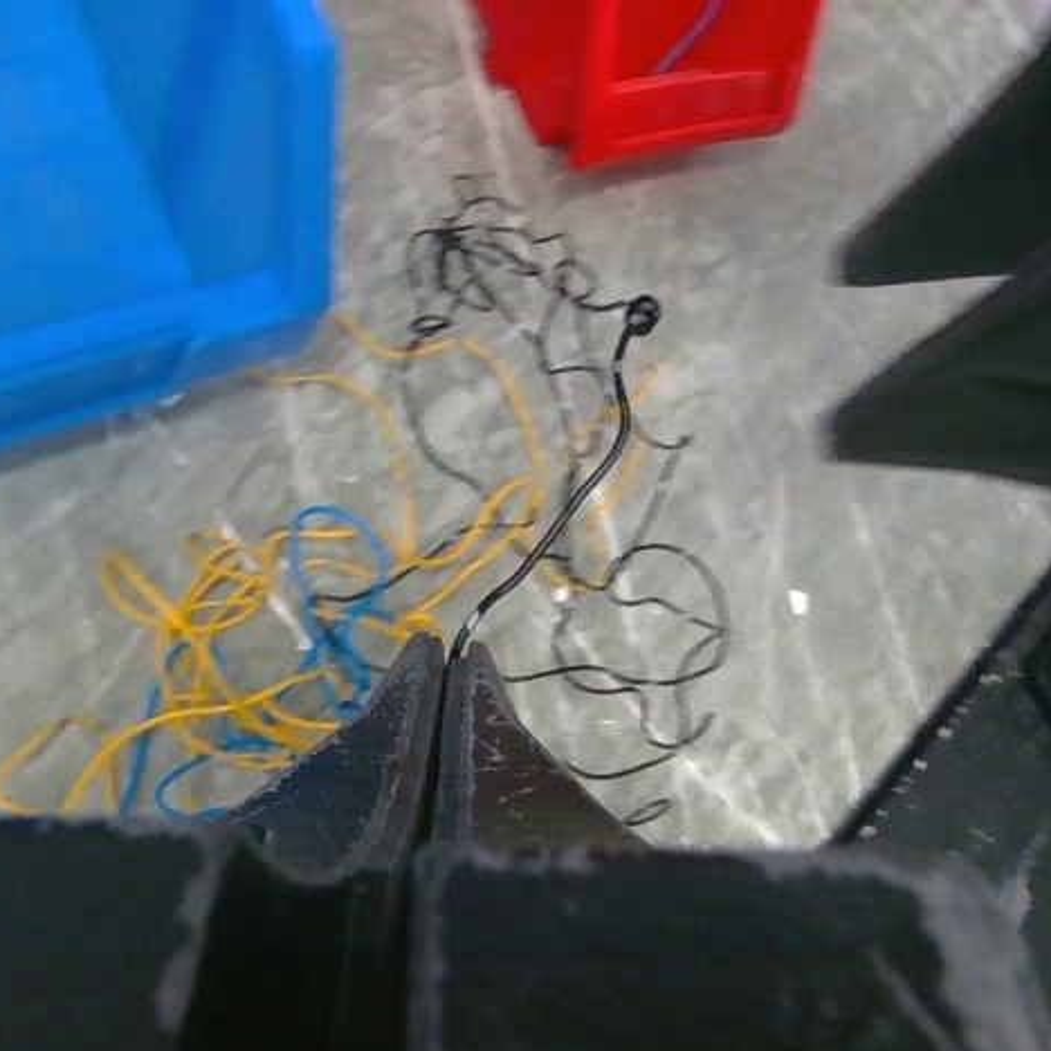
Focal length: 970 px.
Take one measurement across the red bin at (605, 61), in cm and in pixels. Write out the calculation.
Actual span ≈ 12.4 cm
Edges: (499, 84), (800, 84)
Span in pixels = 800 - 499 = 301 px
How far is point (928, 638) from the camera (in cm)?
40.8
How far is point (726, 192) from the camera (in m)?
0.423
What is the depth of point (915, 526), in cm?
42.2
